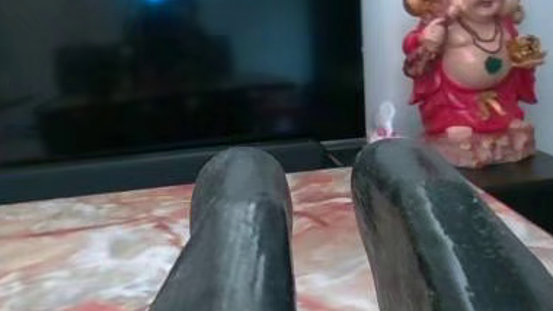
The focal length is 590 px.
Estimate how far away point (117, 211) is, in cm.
72.7
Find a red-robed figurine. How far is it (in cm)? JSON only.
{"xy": [470, 66], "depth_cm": 128.3}
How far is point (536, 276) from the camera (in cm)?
6.6
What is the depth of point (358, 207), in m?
0.104
